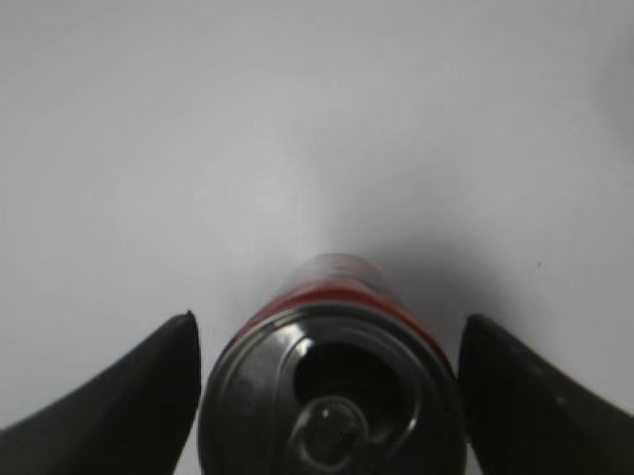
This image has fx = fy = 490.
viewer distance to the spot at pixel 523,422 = 3.4 inches.
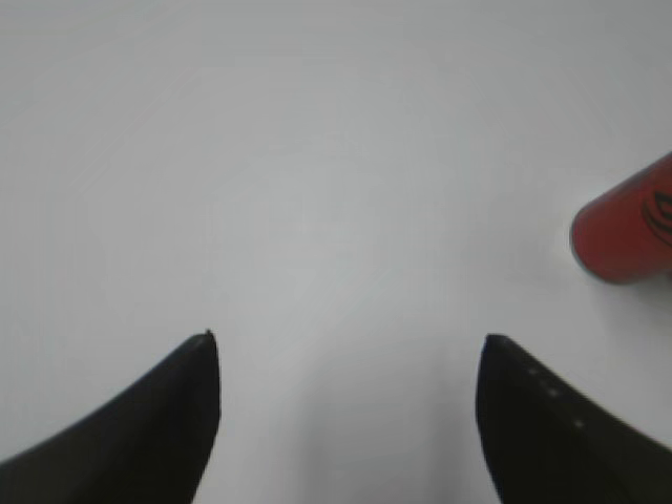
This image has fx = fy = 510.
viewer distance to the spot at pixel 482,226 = 13.1 inches.
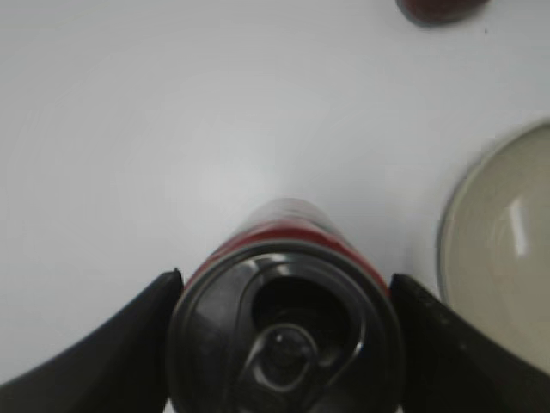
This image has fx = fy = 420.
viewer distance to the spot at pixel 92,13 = 12.5 inches.
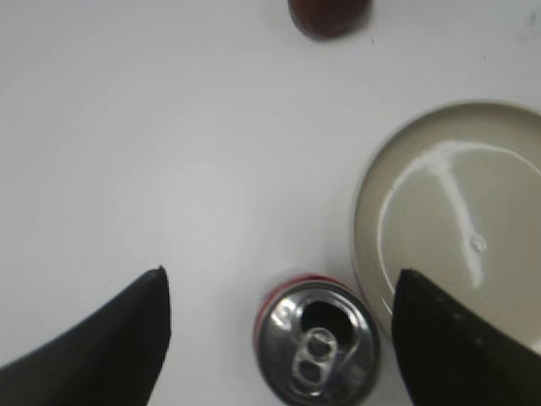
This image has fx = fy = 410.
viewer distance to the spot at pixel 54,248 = 13.0 inches.
